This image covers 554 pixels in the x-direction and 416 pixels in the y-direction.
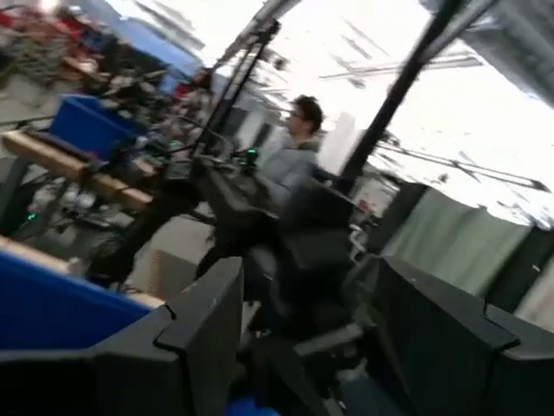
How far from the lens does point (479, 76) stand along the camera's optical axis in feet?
10.547

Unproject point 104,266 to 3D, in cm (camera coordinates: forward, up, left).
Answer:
(74.8, -11.6, 34.3)

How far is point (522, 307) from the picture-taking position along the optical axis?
1.925 m

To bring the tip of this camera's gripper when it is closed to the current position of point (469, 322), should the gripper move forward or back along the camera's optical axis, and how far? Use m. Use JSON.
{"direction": "back", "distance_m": 0.043}

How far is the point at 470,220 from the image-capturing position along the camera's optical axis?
264.5 centimetres

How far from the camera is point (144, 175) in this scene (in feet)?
6.117

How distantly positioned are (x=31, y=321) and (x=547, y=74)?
3165 millimetres

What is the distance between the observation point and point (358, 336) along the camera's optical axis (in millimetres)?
295

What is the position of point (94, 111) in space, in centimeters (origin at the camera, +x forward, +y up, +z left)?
(191.8, 49.1, 93.1)

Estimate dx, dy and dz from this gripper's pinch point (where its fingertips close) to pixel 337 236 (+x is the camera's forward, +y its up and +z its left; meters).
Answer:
(0.236, -0.006, -0.044)

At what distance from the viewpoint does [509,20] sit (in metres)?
2.209

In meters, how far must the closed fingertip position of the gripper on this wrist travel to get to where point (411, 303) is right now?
0.031

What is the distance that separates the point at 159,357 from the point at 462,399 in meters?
0.053

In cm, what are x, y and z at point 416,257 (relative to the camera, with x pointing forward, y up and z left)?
(276.2, -36.7, -103.9)

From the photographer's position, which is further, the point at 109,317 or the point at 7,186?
the point at 7,186

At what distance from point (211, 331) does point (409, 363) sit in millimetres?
48

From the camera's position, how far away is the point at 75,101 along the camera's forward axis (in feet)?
6.197

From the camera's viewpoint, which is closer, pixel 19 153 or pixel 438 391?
pixel 438 391

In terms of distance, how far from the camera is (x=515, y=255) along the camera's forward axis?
7.072 ft

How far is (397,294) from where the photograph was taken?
0.301 ft

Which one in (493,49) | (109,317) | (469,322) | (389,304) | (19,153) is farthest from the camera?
(493,49)

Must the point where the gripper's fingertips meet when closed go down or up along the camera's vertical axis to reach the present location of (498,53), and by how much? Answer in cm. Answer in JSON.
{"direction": "up", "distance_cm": 102.6}

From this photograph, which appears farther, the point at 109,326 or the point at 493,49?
the point at 493,49

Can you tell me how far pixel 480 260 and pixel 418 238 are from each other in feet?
1.900

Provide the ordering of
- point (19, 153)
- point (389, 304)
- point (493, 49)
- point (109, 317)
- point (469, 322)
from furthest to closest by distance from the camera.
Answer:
point (493, 49), point (19, 153), point (109, 317), point (389, 304), point (469, 322)

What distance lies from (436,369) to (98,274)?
2.589 ft

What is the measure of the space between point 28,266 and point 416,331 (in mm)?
563
